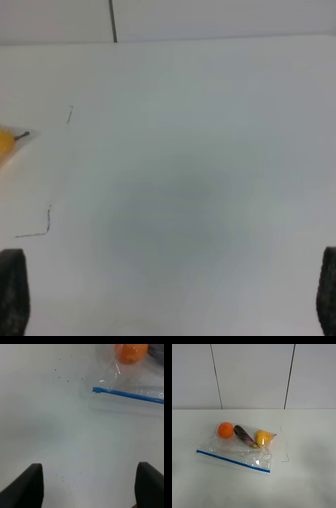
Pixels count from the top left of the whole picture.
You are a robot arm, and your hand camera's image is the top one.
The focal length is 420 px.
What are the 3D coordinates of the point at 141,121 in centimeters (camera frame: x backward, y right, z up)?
(-57.0, -3.6, 6.3)

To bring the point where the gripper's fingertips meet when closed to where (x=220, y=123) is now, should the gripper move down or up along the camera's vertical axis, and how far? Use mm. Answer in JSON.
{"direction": "up", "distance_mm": 90}

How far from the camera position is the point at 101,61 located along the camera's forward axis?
67.4cm

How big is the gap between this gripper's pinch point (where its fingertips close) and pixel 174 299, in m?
0.289

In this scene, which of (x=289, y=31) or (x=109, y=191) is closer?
(x=109, y=191)

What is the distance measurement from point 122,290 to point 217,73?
36.8cm

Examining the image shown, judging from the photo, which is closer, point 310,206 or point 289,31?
point 310,206

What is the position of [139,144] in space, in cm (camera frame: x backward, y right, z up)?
(-53.9, -3.7, 3.1)

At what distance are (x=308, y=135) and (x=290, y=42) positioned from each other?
0.705 ft

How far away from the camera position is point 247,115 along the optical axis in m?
0.565

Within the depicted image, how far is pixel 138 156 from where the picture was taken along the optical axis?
20.61 inches

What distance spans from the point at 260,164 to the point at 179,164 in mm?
96

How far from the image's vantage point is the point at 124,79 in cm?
63.8

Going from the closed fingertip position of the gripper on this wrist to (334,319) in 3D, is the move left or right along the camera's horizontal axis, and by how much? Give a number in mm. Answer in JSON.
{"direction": "right", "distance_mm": 45}

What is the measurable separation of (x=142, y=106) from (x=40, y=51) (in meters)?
0.236

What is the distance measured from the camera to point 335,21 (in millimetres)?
689

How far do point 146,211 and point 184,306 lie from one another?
11.6 centimetres

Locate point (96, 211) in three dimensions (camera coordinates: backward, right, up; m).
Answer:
(-0.469, -0.080, -0.049)

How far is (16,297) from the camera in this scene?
0.395ft

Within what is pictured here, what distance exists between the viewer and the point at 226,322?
1.237 feet

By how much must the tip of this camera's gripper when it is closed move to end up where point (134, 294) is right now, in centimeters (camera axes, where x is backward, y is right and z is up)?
(-28.0, -3.3, -8.8)

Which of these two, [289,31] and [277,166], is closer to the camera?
[277,166]

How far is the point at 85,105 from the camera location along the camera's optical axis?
59.9cm

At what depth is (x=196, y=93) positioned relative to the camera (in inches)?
23.83

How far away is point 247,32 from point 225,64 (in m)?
0.098
